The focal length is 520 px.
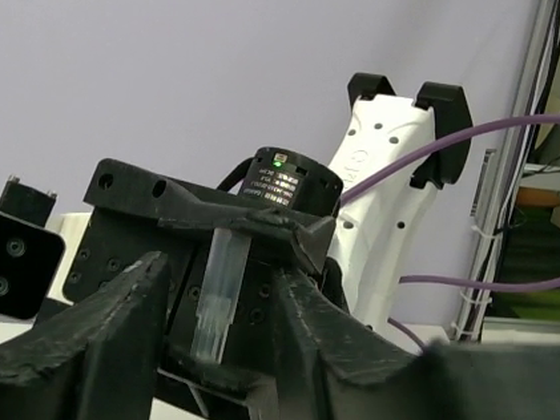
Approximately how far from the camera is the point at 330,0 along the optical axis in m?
0.669

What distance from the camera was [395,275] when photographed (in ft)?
1.625

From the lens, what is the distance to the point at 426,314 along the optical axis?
2.788ft

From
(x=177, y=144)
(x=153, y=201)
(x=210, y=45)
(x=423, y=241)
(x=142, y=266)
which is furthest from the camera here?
(x=423, y=241)

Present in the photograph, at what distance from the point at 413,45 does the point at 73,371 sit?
699 millimetres

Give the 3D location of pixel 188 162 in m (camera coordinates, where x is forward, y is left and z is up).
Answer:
(0.734, 0.131, 0.067)

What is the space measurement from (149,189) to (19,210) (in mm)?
63

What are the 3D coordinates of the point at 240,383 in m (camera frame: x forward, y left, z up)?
(0.188, 0.015, -0.063)

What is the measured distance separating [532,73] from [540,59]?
0.064ft

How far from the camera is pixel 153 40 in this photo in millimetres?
672

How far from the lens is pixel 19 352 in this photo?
7.7 cm

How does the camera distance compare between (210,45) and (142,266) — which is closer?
(142,266)

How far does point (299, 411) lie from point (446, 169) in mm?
430

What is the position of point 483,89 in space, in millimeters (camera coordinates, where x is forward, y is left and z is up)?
(722, -272, 162)

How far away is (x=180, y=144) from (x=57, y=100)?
6.97 inches

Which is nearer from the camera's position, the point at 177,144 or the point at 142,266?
the point at 142,266

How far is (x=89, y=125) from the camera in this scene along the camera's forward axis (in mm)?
707

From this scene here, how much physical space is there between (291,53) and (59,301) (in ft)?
1.763

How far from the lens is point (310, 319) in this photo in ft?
0.320

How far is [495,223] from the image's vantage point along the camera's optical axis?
774 mm

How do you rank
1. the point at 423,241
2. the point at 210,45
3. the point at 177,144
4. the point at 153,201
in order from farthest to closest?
the point at 423,241, the point at 177,144, the point at 210,45, the point at 153,201

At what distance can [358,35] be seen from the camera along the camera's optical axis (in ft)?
2.254

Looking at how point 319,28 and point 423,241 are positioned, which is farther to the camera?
point 423,241
